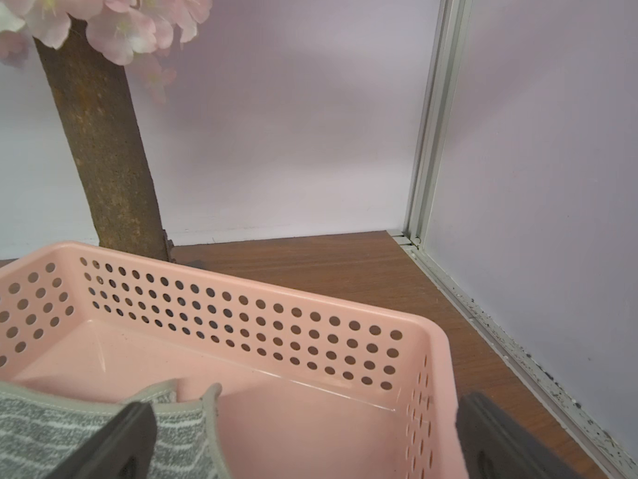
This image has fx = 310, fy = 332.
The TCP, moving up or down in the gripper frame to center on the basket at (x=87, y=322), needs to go 12.3 cm down.
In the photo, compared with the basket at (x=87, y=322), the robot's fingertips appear lower.
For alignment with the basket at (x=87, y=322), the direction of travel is left.
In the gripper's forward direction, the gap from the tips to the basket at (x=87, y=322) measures 17.8 cm.
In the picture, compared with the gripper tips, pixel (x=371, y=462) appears lower.
